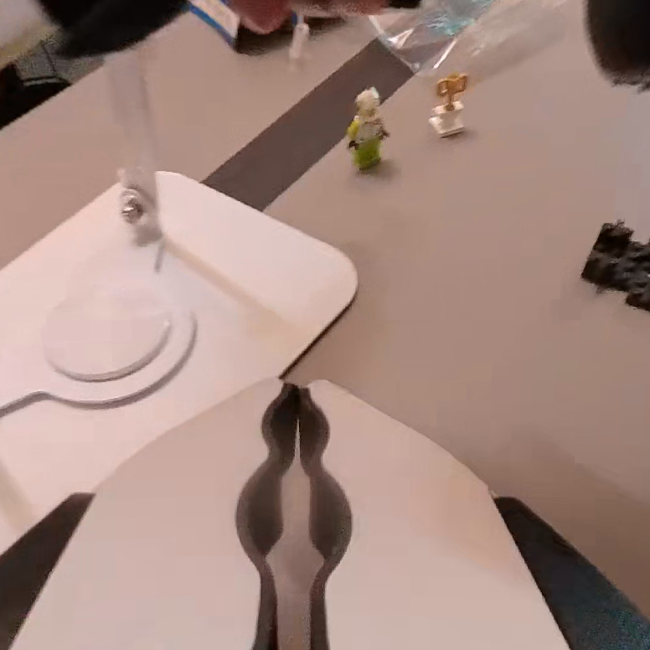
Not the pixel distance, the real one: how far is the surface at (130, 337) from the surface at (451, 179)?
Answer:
It's about 20.9 centimetres.
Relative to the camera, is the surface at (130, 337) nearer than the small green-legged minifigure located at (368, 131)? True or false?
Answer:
true
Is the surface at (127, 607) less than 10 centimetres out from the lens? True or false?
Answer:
true
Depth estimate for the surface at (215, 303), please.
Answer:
34.9 centimetres or so.
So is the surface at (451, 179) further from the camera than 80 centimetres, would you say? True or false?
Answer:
false
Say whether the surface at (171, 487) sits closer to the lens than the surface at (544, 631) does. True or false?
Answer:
false
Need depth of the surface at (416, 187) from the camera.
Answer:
Looks like 41.1 centimetres.
